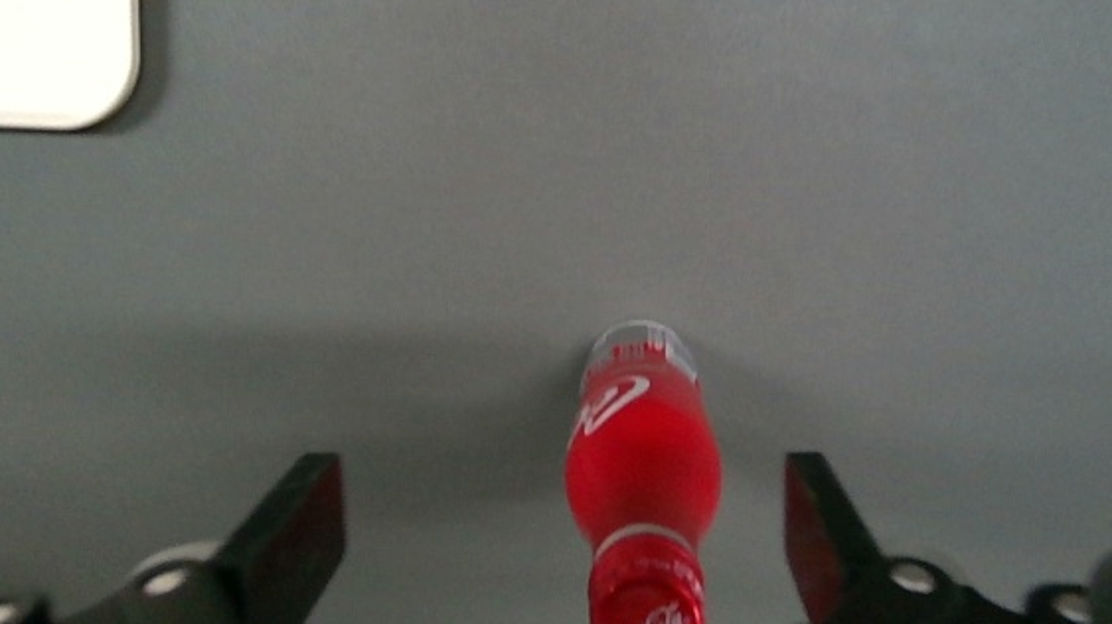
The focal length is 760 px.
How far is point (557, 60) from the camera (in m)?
0.35
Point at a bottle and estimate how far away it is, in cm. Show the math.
Pixel: (644, 463)
Edge pixels: (567, 498), (717, 498)
Span in pixels = 717 - 567 = 150 px
Actual span: about 4.7 cm
Depth = focal length * actual span / span in pixels = 760 * 4.7 / 150 = 23.8 cm
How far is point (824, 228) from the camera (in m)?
0.35
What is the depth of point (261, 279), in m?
0.36
